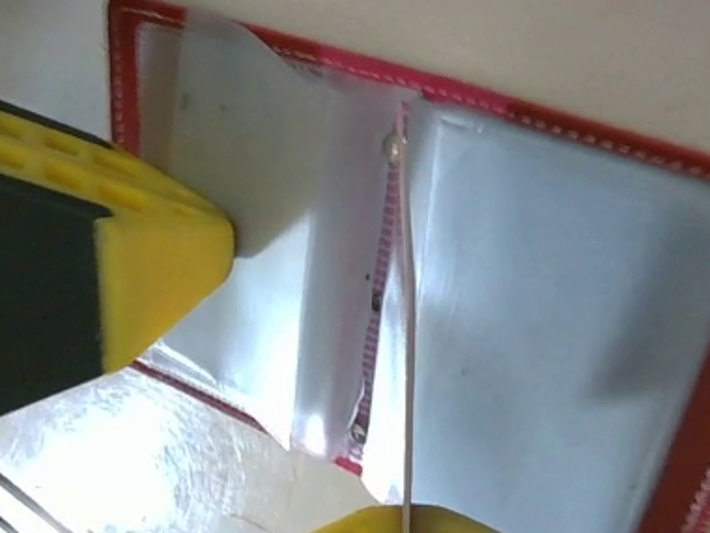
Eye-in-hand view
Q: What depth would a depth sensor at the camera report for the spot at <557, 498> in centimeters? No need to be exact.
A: 15
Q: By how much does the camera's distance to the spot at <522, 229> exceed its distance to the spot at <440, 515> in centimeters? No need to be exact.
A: 5
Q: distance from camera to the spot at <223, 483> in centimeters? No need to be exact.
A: 23
